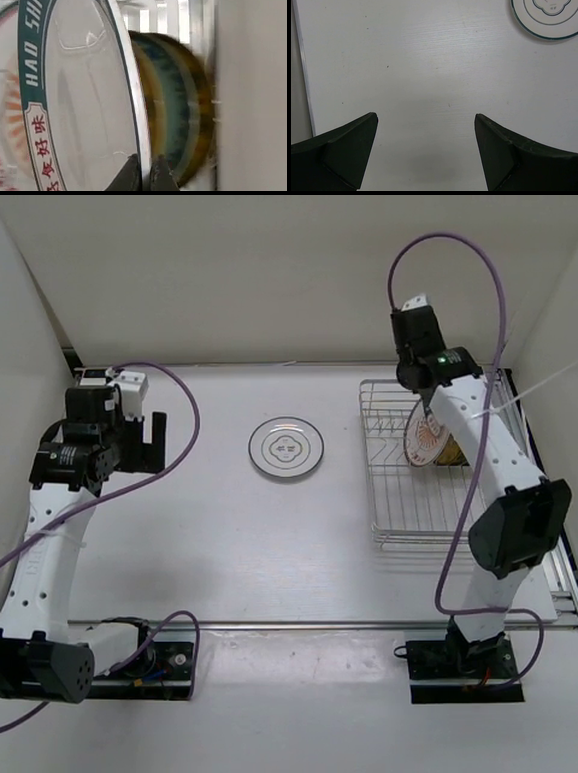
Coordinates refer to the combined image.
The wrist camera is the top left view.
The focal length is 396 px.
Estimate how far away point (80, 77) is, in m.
0.22
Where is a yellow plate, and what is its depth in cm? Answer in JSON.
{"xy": [199, 114], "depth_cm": 33.0}
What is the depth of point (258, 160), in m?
0.53
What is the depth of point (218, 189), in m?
0.60
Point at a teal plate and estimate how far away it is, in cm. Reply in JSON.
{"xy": [174, 103], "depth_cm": 33.1}
